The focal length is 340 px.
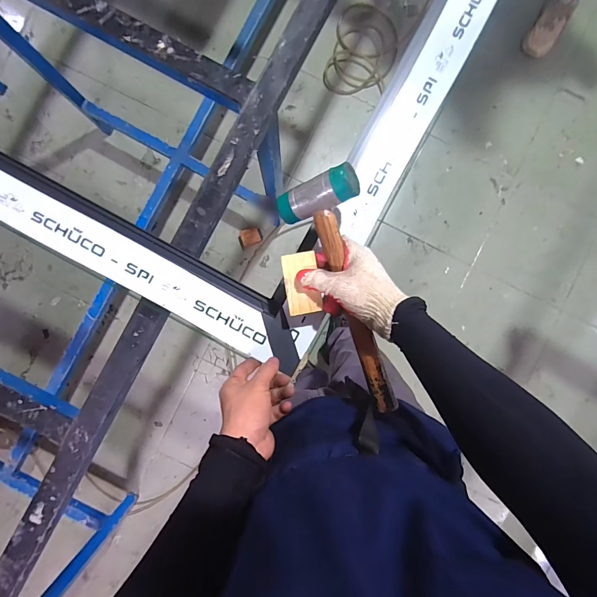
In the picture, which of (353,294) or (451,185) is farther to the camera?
(451,185)

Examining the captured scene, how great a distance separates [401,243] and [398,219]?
0.10 meters

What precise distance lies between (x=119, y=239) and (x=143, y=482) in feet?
3.98

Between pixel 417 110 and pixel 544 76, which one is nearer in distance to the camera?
pixel 417 110

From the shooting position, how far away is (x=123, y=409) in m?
1.31

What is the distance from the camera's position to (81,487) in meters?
1.30

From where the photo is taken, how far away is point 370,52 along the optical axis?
54.24 inches

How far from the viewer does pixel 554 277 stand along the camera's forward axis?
1.39 meters

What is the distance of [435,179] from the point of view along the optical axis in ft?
4.49

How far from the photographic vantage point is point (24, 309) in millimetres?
1343

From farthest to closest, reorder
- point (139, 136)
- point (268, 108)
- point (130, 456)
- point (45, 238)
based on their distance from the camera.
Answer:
point (130, 456)
point (139, 136)
point (268, 108)
point (45, 238)

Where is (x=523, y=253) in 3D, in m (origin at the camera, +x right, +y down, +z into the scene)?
(0.915, -0.184, 1.377)

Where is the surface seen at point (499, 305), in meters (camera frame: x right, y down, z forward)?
(0.813, 0.027, 1.366)

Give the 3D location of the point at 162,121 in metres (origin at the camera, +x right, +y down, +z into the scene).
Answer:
(-0.533, -0.693, 1.325)

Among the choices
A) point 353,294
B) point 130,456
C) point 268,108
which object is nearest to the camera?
point 353,294

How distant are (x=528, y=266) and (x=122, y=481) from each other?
1838 mm

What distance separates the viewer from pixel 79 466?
1.754 ft

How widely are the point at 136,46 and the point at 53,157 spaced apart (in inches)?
42.73

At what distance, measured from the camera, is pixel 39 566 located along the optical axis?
132.3 cm

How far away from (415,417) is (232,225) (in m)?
1.10

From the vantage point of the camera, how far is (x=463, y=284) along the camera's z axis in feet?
4.50

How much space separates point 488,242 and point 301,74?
1.02 meters

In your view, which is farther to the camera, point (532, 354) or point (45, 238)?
point (532, 354)
